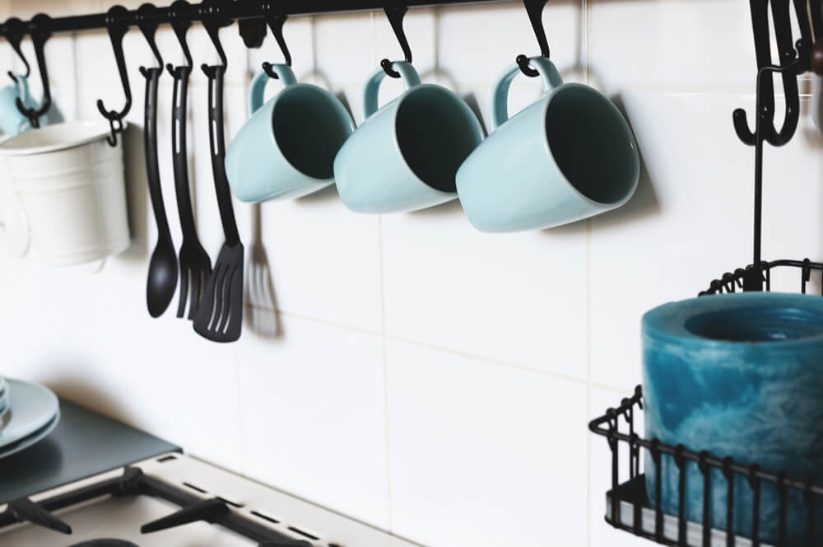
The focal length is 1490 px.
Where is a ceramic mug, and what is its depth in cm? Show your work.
Position in the image: (549, 159)
Opposite edges: (460, 202), (625, 119)
Size in the image = √((625 − 460)² + (202 − 119)²) = 185 px
Real size ≈ 11.0 cm
Distance from the camera = focal length × real size / size in the image = 1490 × 11.0 / 185 = 88.6 cm
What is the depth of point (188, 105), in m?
1.20
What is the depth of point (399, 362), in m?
1.06
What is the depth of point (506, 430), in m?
1.00
